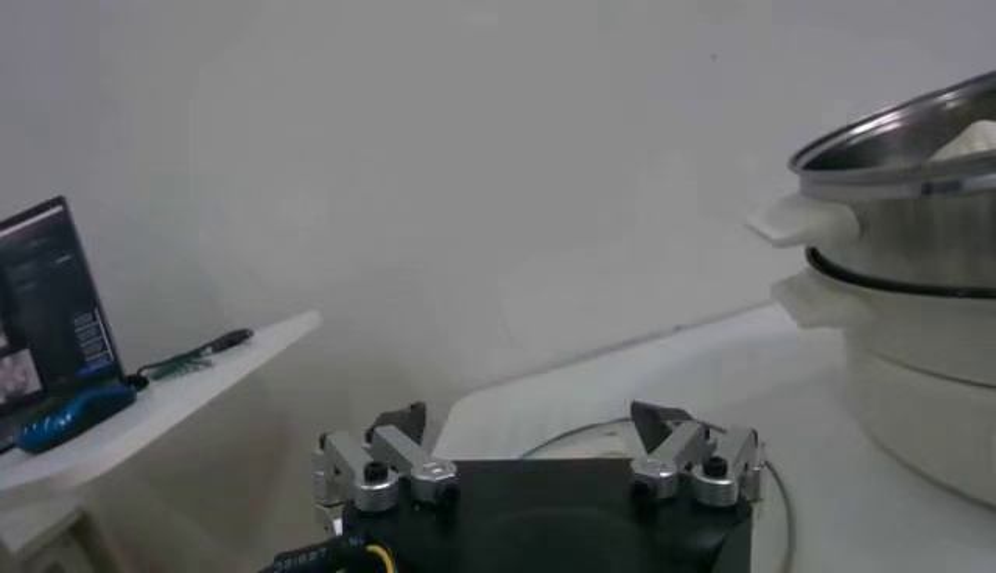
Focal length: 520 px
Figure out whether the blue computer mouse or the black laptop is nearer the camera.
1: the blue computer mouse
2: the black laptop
1
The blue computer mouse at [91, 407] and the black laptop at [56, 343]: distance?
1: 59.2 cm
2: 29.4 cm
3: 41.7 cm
2
